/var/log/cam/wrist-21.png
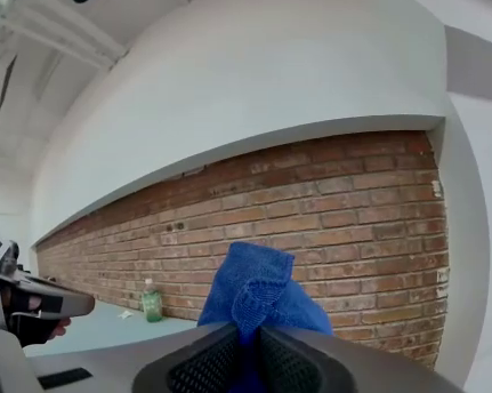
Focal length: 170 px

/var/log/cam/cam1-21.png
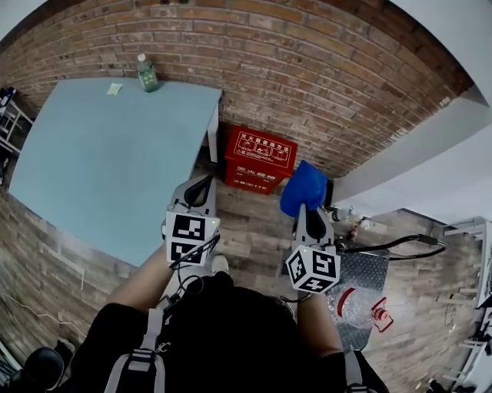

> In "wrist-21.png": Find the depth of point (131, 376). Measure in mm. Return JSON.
{"value_mm": 30}
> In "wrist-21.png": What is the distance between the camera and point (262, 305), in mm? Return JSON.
{"value_mm": 89}
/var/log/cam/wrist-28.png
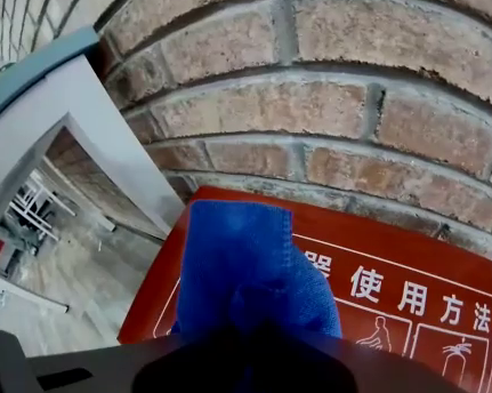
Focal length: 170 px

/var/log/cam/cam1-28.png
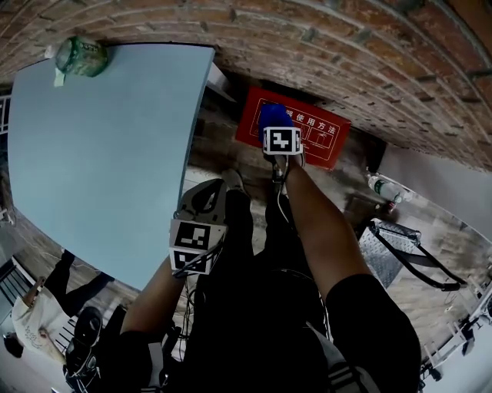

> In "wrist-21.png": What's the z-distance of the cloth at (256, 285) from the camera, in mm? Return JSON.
{"value_mm": 95}
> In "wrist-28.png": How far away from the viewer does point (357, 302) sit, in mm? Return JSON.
{"value_mm": 88}
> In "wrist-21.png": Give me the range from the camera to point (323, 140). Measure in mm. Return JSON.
{"value_mm": 624}
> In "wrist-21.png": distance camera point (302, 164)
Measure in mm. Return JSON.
{"value_mm": 632}
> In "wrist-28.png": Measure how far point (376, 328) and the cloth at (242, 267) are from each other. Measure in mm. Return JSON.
{"value_mm": 99}
